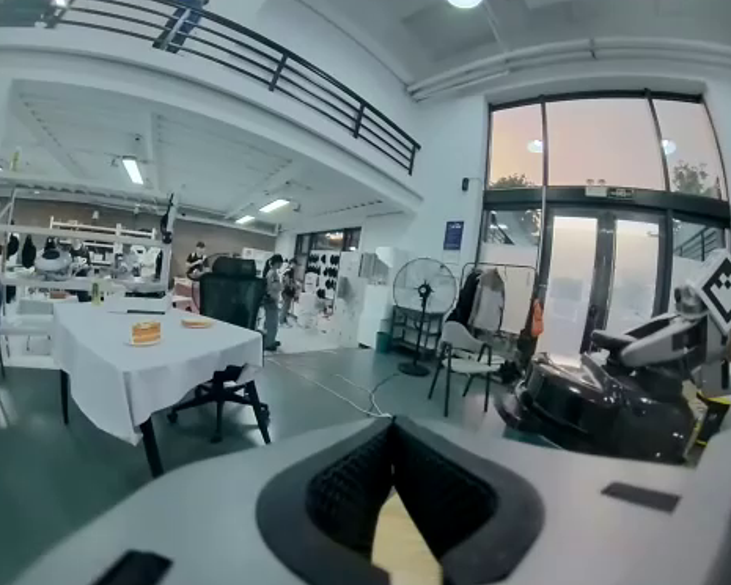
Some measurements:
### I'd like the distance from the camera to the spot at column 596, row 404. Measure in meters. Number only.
0.15

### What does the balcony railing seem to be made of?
It seems to be made of dark metal bars.

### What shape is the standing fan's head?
Round

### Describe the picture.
A wide-angle view of a large indoor workspace with a covered table, chairs, a standing fan, a clothes rack, people in the background and tall glass doors, with a gripper in the foreground.

